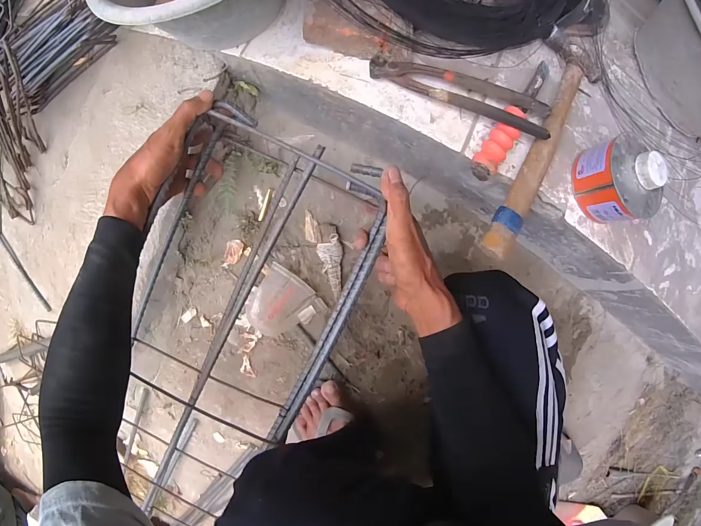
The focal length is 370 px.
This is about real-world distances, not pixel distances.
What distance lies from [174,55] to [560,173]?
0.536 m

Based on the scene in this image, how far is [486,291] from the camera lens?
1.353ft

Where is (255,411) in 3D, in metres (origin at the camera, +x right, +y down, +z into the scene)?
(-0.170, 0.278, 0.635)

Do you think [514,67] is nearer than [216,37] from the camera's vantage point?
No

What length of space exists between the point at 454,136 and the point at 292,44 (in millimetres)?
230

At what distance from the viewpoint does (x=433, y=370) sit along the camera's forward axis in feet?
1.207

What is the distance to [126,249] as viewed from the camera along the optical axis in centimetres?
30.8

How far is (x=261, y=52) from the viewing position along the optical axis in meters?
0.405

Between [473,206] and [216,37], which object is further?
[473,206]

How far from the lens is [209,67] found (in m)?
0.422

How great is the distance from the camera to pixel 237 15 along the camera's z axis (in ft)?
1.079

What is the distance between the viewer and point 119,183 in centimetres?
30.3

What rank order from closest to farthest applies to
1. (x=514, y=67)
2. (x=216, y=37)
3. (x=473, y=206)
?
(x=216, y=37) → (x=514, y=67) → (x=473, y=206)

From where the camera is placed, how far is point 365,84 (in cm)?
40.8

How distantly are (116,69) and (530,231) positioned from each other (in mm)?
674

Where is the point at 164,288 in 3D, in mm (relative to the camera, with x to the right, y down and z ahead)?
(-315, 43, 571)

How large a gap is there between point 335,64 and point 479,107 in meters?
0.179

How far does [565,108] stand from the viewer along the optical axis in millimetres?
386

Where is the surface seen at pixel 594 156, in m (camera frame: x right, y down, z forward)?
(0.298, -0.125, 0.359)

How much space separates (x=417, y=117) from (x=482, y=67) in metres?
0.120

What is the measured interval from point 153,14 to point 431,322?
0.406m

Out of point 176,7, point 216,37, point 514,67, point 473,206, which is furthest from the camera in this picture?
point 473,206

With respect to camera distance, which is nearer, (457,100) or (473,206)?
(457,100)
